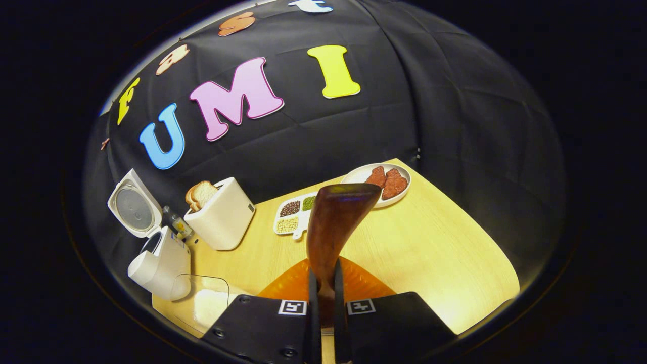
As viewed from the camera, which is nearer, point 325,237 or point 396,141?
point 325,237

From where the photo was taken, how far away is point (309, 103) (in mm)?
545

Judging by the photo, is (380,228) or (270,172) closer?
(380,228)

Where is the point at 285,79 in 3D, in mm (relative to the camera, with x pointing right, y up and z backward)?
(-145, 459, -479)

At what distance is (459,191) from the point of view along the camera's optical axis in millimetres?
573

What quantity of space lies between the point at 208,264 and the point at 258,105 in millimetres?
662

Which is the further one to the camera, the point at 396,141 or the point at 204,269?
the point at 396,141

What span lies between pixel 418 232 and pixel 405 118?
0.618m

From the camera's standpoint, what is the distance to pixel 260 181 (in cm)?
67.2

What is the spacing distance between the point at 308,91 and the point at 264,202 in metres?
0.515

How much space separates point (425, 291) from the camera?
0.516 feet

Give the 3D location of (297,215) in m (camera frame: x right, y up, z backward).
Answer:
(-0.072, -0.094, -0.437)

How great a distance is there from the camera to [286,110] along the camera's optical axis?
0.545 metres

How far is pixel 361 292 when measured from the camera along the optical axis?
7.8 centimetres

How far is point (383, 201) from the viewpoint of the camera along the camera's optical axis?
1.172ft

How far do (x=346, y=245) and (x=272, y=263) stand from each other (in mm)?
178

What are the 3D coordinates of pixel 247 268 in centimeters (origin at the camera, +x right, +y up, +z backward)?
(-18.9, -23.3, -32.0)

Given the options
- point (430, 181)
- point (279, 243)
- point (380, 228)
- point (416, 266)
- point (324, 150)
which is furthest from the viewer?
point (430, 181)

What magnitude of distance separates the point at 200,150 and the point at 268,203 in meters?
0.429

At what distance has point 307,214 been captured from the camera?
0.426 meters

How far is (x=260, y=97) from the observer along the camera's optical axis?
1.639 feet

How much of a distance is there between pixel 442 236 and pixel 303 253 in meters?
0.291

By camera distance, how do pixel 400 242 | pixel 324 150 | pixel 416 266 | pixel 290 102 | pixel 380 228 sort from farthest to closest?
pixel 324 150, pixel 290 102, pixel 380 228, pixel 400 242, pixel 416 266
